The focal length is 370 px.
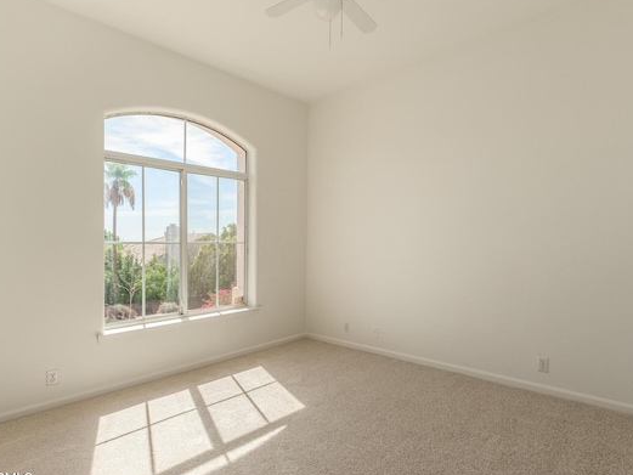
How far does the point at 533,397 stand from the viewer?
283 cm

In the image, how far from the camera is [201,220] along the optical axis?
393 centimetres

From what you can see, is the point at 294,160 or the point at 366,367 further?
the point at 294,160

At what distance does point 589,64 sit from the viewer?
272 centimetres

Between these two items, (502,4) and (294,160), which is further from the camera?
(294,160)

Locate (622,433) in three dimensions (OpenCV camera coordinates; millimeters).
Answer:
(1999, 1276, 2284)

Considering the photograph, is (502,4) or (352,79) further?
(352,79)

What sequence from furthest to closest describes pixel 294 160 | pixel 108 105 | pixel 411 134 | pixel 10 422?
pixel 294 160, pixel 411 134, pixel 108 105, pixel 10 422

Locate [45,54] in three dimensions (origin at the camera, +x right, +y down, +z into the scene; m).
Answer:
(-1.98, -1.35, 2.85)

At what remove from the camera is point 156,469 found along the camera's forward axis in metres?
2.06

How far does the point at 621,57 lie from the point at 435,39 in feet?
4.65

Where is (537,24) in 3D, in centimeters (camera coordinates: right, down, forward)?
(182, -175, 296)

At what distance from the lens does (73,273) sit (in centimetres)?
296

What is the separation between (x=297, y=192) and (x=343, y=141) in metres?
0.86

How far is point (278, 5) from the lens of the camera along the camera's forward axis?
7.80 ft

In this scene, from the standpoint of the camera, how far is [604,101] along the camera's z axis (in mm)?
2657

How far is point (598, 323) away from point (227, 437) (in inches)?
110

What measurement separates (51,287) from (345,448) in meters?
2.42

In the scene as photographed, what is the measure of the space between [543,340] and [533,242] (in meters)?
0.81

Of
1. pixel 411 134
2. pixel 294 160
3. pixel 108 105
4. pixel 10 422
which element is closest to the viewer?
pixel 10 422

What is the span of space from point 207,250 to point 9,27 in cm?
227

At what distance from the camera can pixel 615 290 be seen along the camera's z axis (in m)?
2.61

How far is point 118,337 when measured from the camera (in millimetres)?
3178
